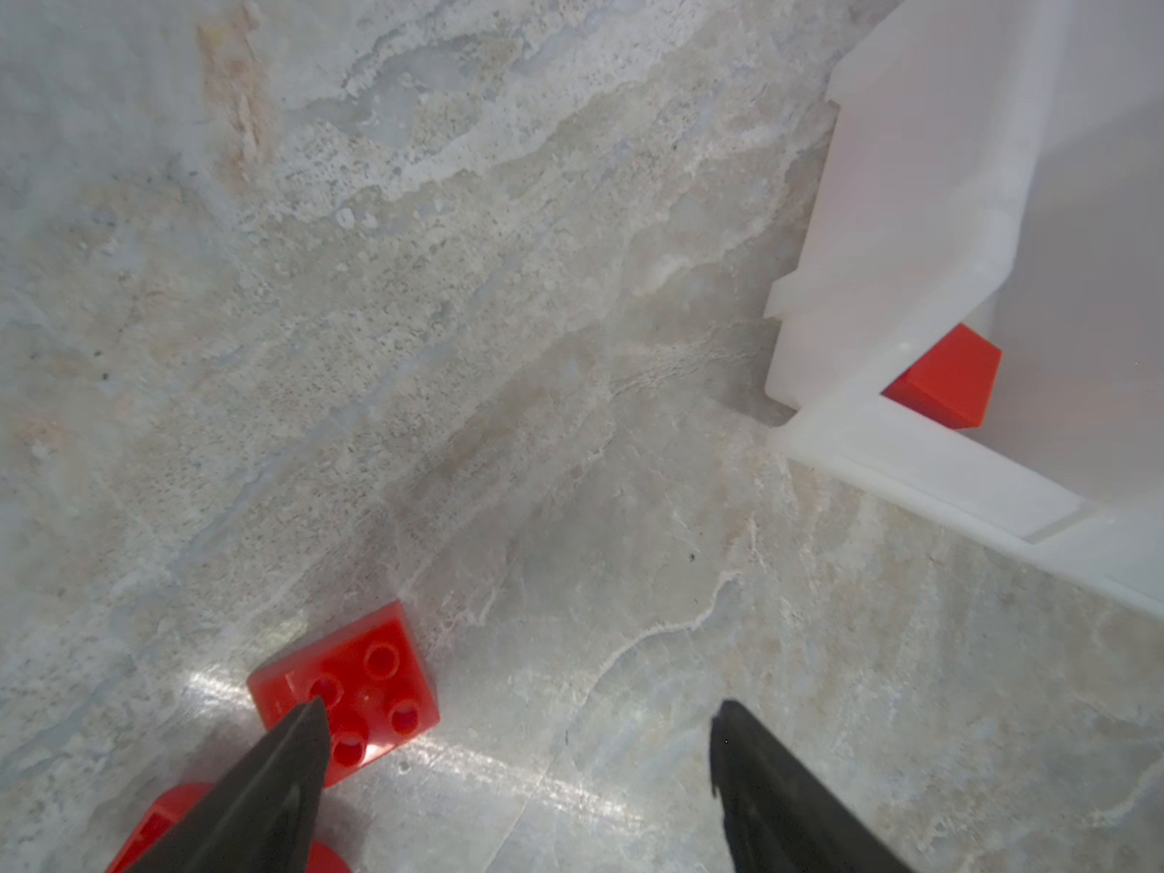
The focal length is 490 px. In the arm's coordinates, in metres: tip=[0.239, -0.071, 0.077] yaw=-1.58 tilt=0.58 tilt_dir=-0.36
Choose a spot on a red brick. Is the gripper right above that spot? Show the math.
Red brick: at (371, 674)
Spot straight below the gripper: (469, 628)
Error right in the image ≈ -0.029 m
Error up in the image ≈ -0.003 m
Image right, in the arm's axes = (cos(yaw), sin(yaw)) = (cos(-1.58), sin(-1.58)) = (-0.009, -1.000)
Image up, in the arm's axes = (-sin(yaw), cos(yaw)) = (1.000, -0.009)
Move = error right * image right + error up * image up = -0.029 * (-0.009, -1.000) + (-0.003) * (1.000, -0.009) = (-0.003, 0.029) m
New position = tip + move = (0.239, -0.071) + (-0.003, 0.029) = (0.236, -0.042) m
Distance to move = sqrt((-0.003)^2 + 0.029^2) = 0.029 m
Lined up (within 0.02 m)? 0.029 >= 0.02, so no
